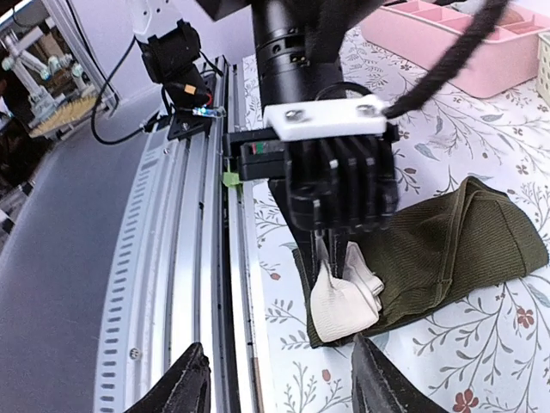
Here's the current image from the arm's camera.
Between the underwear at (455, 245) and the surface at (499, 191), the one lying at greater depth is the surface at (499, 191).
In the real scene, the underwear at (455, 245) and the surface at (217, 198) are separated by 24 cm, point to point.
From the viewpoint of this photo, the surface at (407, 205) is 23 cm away.
